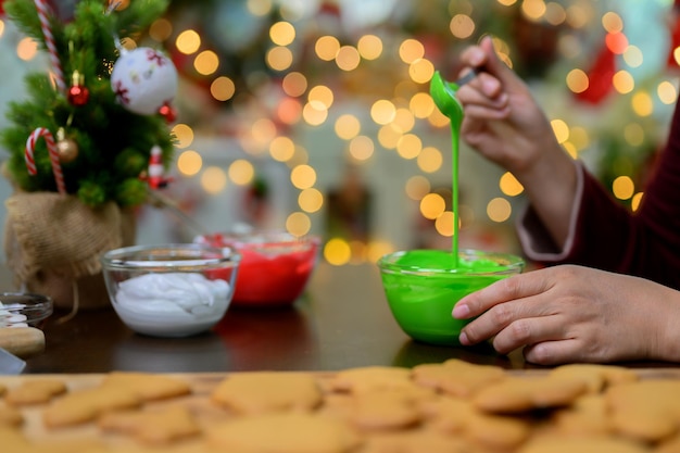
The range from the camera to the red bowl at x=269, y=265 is 115.0 cm.
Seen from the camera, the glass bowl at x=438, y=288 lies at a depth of 97.9 cm.
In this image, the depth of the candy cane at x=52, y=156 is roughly 106.8 cm.
